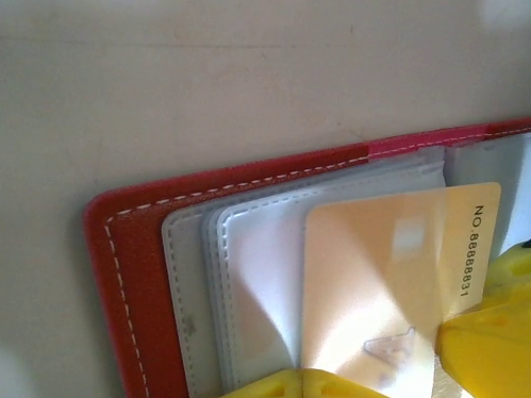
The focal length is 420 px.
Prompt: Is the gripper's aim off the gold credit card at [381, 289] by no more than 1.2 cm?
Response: Nope

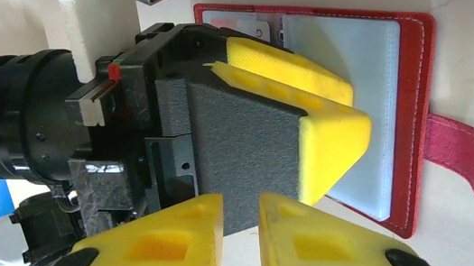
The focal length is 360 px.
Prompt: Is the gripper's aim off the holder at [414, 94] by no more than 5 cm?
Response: Nope

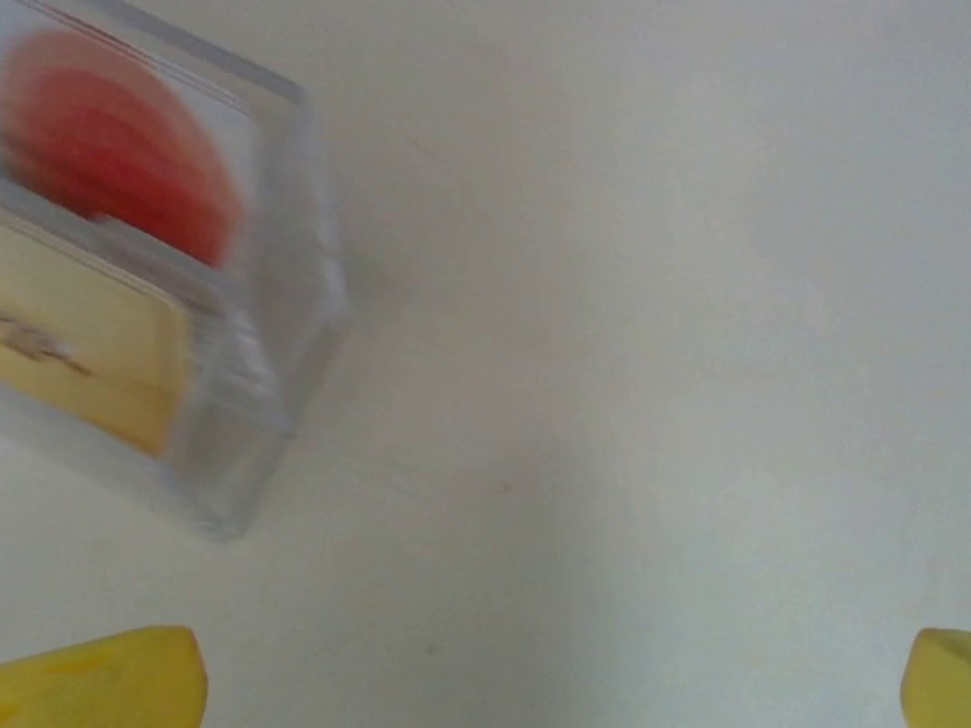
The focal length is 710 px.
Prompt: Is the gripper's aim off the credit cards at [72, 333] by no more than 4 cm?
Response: Nope

